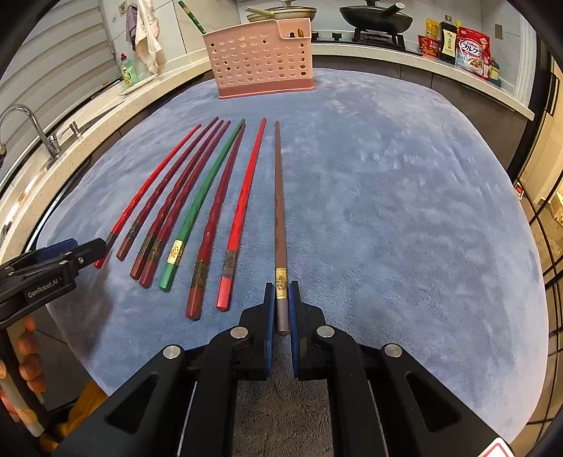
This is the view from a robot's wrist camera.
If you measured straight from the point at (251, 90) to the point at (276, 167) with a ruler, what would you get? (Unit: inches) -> approx 9.9 inches
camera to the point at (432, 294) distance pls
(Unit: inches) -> Depth: 4.4 inches.
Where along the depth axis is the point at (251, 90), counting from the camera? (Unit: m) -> I'd estimate 0.331 meters.
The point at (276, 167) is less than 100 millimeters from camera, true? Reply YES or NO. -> NO
